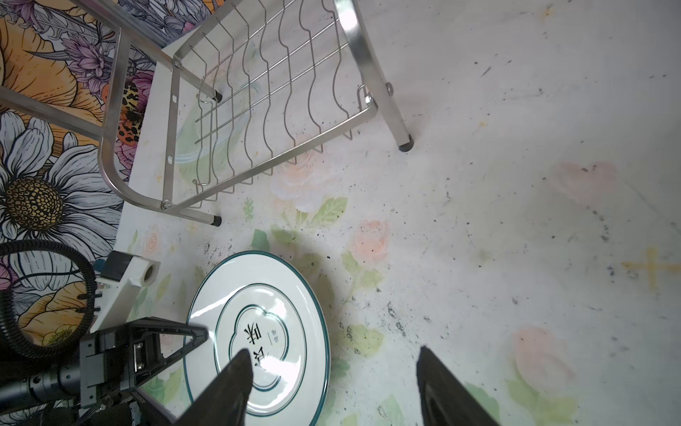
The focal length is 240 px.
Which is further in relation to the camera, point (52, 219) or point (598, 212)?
point (52, 219)

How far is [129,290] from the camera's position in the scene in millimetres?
281

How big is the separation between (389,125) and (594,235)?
171 mm

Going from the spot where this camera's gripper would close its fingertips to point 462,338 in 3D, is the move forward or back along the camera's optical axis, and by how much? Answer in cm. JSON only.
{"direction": "forward", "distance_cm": 10.8}

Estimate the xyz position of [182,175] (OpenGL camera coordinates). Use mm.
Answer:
(-299, 93, -470)

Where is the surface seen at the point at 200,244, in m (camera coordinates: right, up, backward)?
(-0.224, -0.030, -0.403)

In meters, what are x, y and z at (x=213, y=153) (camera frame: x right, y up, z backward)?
(-0.217, 0.120, -0.429)

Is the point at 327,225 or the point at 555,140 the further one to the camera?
the point at 327,225

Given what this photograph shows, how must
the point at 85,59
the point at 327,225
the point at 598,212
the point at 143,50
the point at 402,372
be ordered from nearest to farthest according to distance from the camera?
1. the point at 598,212
2. the point at 402,372
3. the point at 327,225
4. the point at 143,50
5. the point at 85,59

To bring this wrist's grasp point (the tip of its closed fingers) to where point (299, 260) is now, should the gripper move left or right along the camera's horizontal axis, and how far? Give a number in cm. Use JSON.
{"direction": "left", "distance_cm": 4.2}

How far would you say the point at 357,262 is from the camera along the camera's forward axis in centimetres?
26.0

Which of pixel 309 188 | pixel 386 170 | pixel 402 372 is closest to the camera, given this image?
pixel 402 372

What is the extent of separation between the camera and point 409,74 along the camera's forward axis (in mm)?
266

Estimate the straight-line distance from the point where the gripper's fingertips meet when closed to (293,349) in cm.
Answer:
18.3

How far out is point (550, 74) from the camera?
20.2cm

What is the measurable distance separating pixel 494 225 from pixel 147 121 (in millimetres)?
762

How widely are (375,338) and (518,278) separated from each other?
0.440ft

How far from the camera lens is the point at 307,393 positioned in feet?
0.773

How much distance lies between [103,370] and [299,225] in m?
0.239

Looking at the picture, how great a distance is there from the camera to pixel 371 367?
9.24 inches

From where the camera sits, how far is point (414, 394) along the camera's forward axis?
0.698ft

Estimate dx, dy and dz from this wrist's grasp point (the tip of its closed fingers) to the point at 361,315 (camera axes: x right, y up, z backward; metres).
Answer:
(0.030, -0.037, -0.154)

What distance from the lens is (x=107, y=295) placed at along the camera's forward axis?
10.80 inches

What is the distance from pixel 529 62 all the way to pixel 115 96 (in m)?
0.455

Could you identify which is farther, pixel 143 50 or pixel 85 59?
pixel 85 59

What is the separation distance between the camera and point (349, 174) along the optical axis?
0.283 meters

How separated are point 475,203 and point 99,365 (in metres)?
0.391
